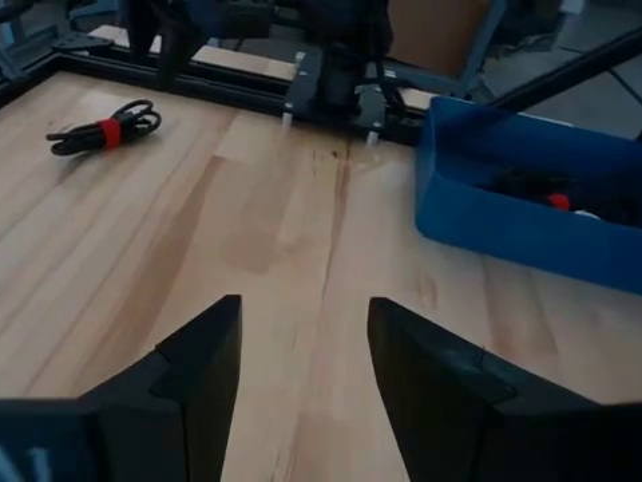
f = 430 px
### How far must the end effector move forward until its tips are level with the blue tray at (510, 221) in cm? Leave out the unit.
25.9

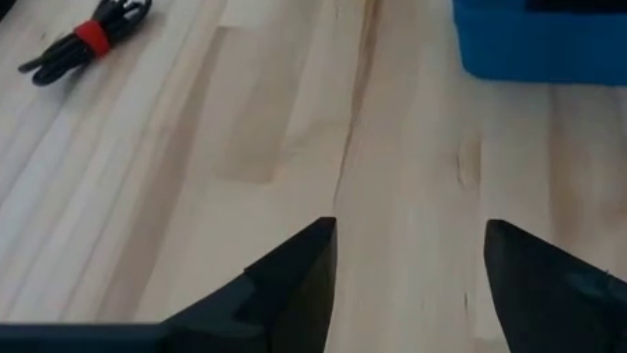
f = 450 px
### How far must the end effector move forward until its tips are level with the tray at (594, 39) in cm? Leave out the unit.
18.2

